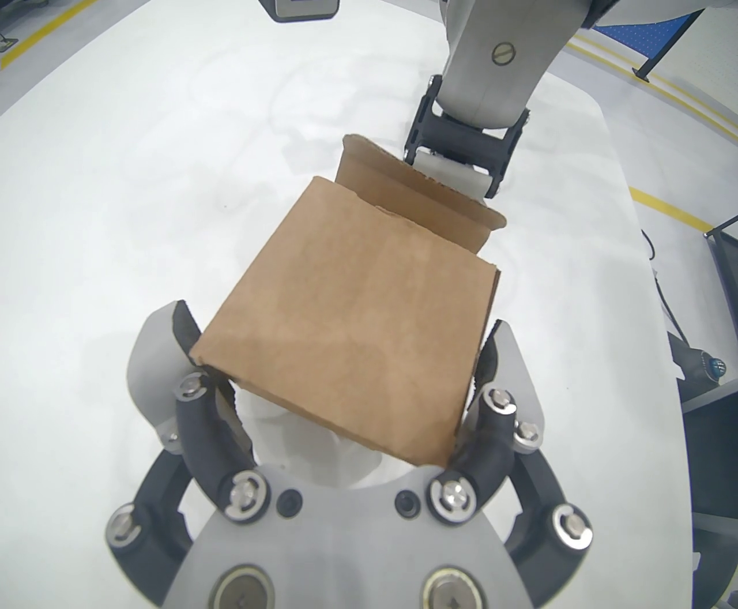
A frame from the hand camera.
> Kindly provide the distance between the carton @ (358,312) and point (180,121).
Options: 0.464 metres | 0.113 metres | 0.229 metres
0.229 metres
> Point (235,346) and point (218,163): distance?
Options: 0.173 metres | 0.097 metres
0.173 metres
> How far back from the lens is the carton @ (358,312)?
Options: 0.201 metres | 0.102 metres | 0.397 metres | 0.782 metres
0.102 metres
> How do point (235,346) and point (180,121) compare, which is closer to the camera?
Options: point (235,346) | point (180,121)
point (235,346)
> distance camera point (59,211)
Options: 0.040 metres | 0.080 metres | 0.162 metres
0.162 metres
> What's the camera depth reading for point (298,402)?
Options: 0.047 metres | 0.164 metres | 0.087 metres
0.087 metres
